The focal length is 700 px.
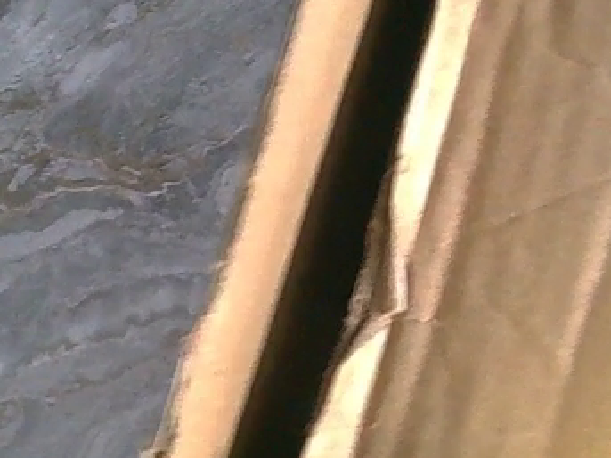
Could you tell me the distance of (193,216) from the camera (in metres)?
0.307

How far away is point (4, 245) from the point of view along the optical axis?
32.1 centimetres

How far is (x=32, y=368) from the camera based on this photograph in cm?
30.0

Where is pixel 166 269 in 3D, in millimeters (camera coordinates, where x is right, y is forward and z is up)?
(-61, 302, -18)

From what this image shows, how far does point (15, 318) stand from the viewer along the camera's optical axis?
1.014 feet

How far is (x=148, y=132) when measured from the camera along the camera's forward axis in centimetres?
32.3

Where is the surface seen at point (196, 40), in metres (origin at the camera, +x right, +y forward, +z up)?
(-0.052, 0.333, 0.089)

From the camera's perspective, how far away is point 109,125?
0.328 meters

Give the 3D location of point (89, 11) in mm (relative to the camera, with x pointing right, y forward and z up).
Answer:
(-109, 349, 109)

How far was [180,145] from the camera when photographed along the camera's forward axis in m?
0.318

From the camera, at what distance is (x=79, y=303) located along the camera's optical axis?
1.001 feet

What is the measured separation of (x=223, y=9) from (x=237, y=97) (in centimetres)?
4.7

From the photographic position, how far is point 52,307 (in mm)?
307
